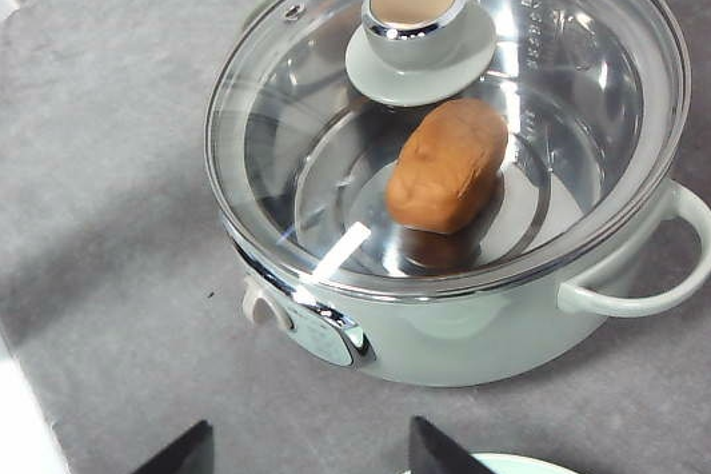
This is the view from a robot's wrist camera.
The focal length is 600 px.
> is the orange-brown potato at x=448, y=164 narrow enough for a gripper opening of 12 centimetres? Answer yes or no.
Yes
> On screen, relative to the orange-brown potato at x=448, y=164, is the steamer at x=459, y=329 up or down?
down
